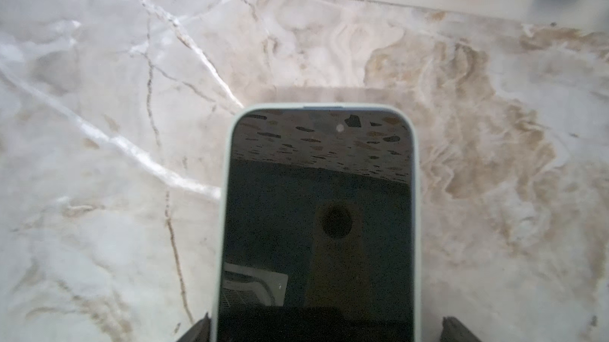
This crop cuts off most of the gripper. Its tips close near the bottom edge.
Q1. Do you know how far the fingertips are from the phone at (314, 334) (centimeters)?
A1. Looks like 0.7cm.

